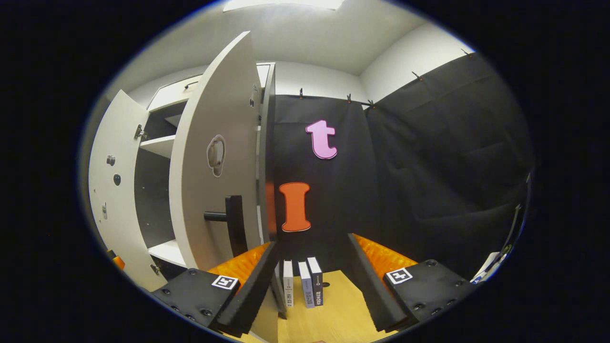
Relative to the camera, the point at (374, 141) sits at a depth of 99.6 centimetres.
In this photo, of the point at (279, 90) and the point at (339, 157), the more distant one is the point at (279, 90).
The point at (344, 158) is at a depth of 93.1 centimetres.
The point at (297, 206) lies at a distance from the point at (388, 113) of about 94.9 centimetres.
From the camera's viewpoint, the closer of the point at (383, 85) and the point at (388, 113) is the point at (388, 113).
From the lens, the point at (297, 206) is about 82.5 centimetres away.
